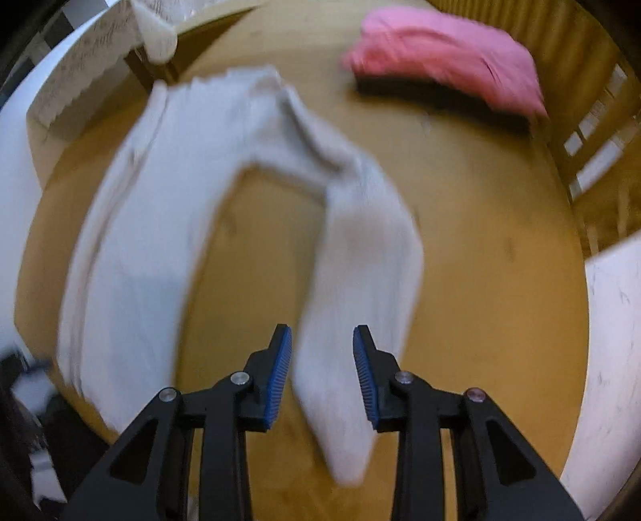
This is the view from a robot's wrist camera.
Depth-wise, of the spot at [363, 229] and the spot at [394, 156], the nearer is the spot at [363, 229].
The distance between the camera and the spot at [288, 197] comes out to 26.7 centimetres.
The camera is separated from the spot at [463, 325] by 20.1 centimetres.
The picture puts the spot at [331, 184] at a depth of 24.9 centimetres.
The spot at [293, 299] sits 23.3 centimetres from the camera.
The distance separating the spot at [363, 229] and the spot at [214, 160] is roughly 21.0 centimetres.
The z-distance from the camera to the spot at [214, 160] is 27.3 centimetres.
